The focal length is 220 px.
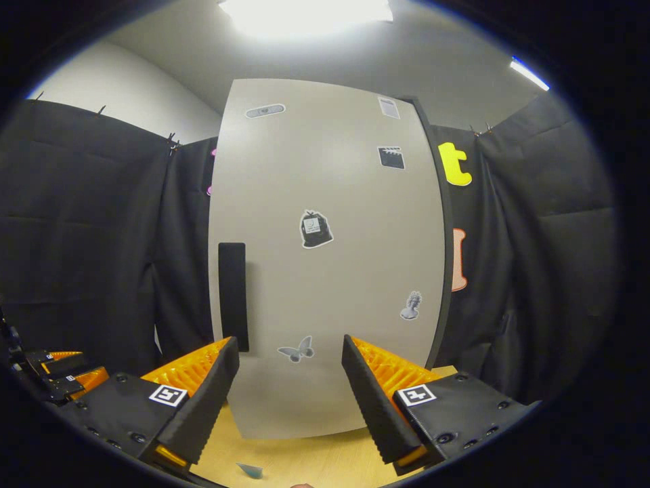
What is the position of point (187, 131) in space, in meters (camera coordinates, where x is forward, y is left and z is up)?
(1.688, 1.412, 1.411)

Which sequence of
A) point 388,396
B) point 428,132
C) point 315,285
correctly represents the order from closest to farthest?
point 388,396 → point 315,285 → point 428,132

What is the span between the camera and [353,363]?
0.121 meters

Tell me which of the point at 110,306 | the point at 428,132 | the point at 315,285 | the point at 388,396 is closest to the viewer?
the point at 388,396

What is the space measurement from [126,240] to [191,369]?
105.3 centimetres

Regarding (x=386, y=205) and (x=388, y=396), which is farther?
(x=386, y=205)

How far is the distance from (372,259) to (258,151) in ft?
0.700

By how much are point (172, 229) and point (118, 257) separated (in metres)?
0.358

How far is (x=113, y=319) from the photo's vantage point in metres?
0.578

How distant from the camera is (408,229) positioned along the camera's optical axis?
29.2 centimetres

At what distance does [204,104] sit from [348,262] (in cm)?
236.4

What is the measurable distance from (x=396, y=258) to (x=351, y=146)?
0.188 meters

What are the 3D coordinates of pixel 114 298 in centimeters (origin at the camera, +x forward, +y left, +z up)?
(60.5, 95.8, -28.8)

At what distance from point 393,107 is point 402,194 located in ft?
0.677

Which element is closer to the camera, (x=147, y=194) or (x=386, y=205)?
(x=386, y=205)

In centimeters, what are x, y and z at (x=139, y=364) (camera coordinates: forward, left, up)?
(56.5, 83.6, -65.4)

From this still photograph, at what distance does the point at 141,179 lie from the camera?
0.746 metres

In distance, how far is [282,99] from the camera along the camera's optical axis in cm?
25.7

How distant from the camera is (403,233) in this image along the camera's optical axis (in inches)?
11.38

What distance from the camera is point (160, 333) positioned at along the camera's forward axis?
63.6 cm

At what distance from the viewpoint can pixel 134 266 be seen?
672mm

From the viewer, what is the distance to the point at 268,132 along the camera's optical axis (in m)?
0.248
